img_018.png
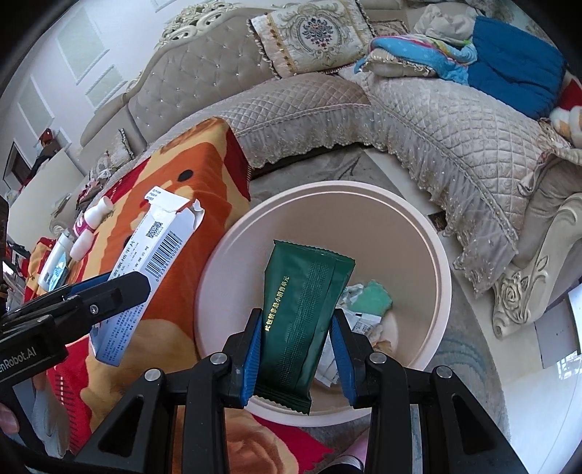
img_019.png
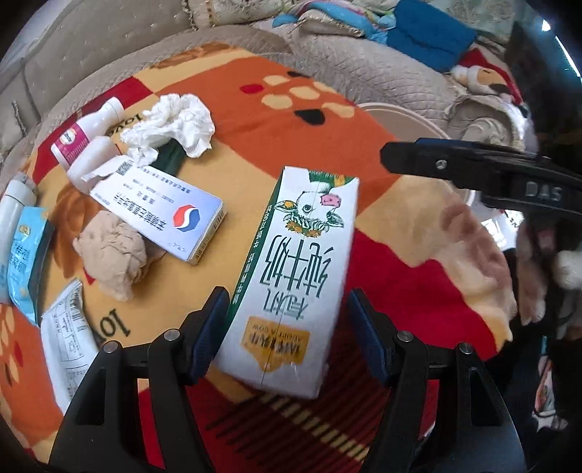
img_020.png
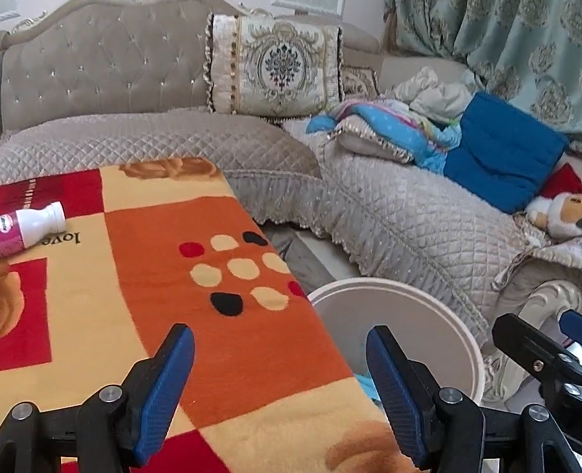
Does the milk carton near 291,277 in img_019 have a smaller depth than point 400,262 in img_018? yep
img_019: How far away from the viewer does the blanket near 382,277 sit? 141 mm
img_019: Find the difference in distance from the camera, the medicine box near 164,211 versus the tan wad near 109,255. 33 mm
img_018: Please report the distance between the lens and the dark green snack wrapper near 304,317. 108 mm
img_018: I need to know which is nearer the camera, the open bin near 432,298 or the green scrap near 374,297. the open bin
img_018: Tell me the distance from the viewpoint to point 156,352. 133 mm
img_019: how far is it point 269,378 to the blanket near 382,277 97 mm
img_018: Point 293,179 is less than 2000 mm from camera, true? yep
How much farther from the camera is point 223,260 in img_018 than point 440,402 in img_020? 200 mm
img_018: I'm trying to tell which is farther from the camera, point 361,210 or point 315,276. point 361,210
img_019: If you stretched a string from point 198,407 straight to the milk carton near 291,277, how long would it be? 102 mm
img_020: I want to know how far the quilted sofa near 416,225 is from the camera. 852 mm
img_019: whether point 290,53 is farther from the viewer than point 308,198 yep
